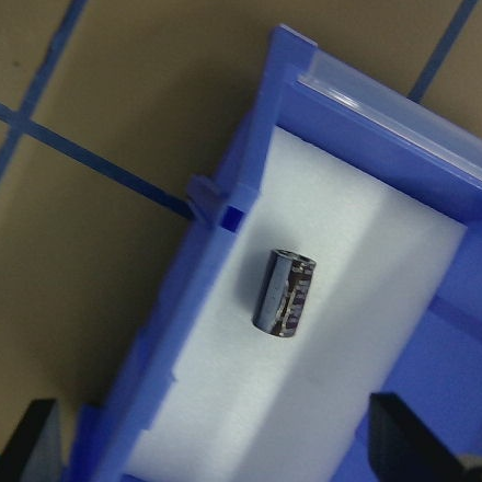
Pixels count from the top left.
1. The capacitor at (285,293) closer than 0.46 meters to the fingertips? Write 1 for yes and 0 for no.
1
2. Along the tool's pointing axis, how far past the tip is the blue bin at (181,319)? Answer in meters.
0.087
